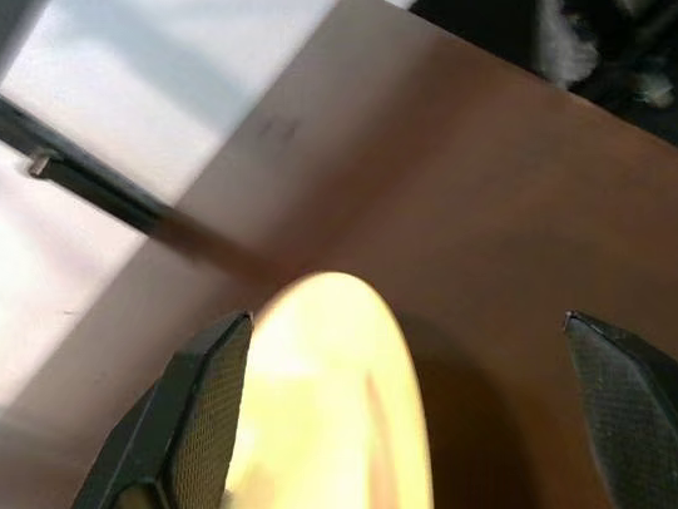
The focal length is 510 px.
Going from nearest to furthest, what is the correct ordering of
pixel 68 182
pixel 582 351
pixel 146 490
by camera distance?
1. pixel 146 490
2. pixel 582 351
3. pixel 68 182

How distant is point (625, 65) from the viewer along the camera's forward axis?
0.908m

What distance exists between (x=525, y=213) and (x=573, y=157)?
2.6 centimetres

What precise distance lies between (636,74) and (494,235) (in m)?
0.934

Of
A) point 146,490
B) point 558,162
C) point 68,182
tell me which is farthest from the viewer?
point 68,182

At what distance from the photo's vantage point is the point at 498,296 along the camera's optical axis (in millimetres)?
180

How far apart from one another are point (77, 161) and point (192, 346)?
884 millimetres

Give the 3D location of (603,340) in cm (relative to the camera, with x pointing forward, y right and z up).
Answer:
(9.0, 4.8, -1.6)

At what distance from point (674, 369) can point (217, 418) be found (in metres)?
0.077

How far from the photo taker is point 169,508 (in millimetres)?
69

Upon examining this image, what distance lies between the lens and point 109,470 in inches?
2.72

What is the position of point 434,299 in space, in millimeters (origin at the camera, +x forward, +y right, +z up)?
(212, 40, -19)

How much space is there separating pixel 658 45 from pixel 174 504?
3.620ft

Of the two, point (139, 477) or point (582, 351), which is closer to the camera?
point (139, 477)

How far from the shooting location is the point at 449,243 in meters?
0.218

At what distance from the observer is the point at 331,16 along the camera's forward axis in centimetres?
51.8

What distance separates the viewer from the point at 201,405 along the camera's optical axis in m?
0.080

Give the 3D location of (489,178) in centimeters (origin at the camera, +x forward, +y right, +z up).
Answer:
(21.7, 6.5, 3.3)

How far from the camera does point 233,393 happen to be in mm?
97

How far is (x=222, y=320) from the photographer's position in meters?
0.105

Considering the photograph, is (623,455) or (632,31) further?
(632,31)

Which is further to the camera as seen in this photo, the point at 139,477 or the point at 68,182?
the point at 68,182
